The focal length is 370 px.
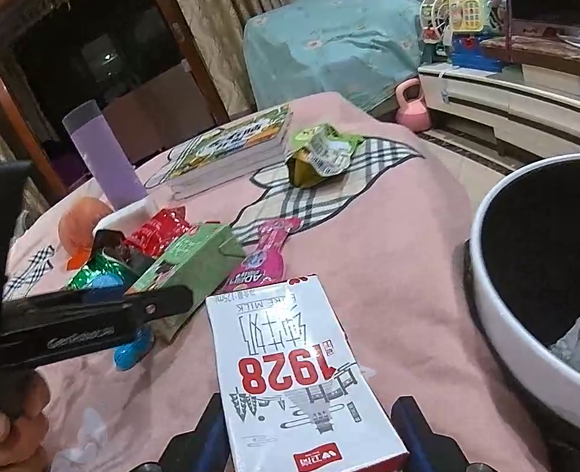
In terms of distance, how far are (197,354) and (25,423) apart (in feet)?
0.387

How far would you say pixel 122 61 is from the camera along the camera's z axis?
3.191 meters

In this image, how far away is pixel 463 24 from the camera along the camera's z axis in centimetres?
117.1

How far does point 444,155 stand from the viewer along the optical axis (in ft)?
4.499

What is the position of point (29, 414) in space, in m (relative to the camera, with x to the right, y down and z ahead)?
(-0.150, 0.090, 0.148)

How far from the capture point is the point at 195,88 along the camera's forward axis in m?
3.561

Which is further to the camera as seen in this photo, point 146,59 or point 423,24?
point 146,59

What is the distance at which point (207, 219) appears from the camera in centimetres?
37.8

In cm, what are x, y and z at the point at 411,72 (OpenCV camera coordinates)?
(54.3, -79.2, 152.7)

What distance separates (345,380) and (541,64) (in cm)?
117.7

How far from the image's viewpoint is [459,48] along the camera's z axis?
4.112 feet

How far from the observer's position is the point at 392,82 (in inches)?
60.96

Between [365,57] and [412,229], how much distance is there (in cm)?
151.1

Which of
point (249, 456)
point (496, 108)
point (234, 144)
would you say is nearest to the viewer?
point (249, 456)

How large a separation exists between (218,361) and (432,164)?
0.281 m

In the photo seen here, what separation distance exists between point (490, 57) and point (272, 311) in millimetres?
1308

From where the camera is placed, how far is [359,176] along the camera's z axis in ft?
1.028

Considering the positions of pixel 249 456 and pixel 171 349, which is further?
pixel 171 349

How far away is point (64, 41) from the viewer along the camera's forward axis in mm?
2808

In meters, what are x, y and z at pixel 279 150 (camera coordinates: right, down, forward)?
(-0.013, -0.101, 0.425)

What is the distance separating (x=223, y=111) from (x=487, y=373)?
2.577 metres

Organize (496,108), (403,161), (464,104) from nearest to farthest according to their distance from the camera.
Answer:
(403,161) → (496,108) → (464,104)

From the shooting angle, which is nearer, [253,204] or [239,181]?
[253,204]
